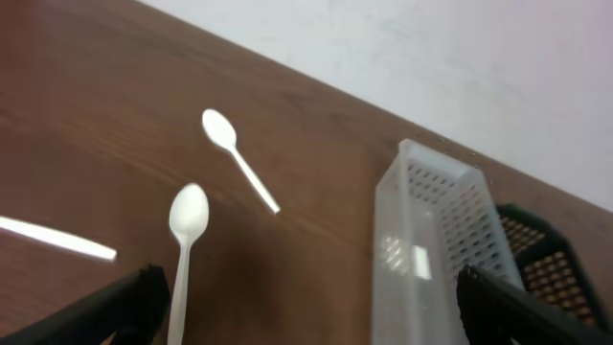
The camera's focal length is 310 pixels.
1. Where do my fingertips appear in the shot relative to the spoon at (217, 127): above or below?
Below.
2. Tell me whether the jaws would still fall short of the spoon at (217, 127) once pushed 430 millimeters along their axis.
No.
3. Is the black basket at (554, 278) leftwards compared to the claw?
No.
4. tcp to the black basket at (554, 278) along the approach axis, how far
224 millimeters.
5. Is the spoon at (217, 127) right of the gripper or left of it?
Left.
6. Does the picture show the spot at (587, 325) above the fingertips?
No.
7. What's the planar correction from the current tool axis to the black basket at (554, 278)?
Right by 313 millimeters, then down by 221 millimeters.
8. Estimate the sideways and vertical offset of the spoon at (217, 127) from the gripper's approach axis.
Left by 119 millimeters, then down by 53 millimeters.
